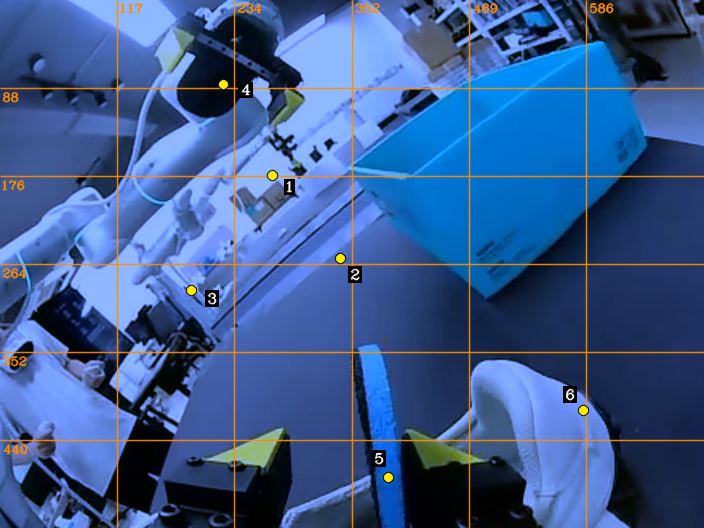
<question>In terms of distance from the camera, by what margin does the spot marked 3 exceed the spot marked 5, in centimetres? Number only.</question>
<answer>195.6</answer>
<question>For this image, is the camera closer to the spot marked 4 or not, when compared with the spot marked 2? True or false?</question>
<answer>true</answer>
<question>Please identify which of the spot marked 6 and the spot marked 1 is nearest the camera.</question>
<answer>spot marked 6</answer>
